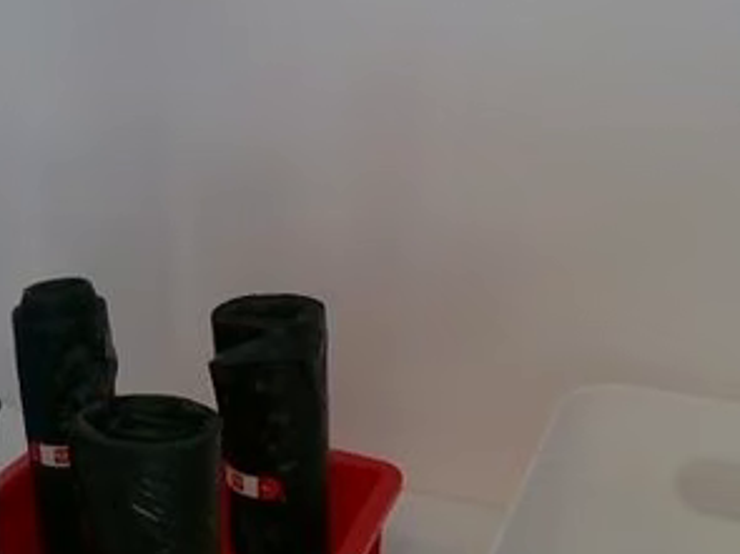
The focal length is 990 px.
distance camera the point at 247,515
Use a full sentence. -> The camera sees the point at 247,515 at a depth of 42 centimeters.
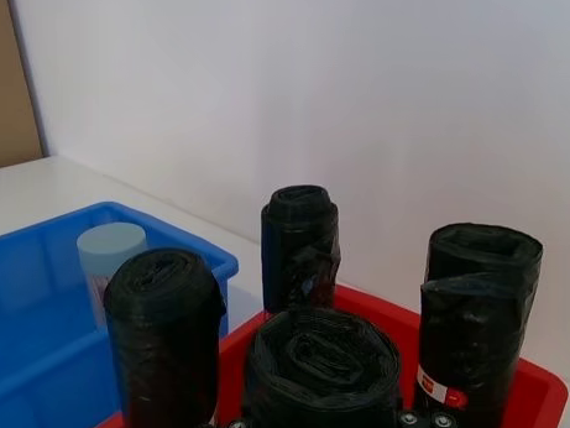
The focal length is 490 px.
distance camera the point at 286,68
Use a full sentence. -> The camera sees the point at 286,68 at a depth of 44 centimeters.
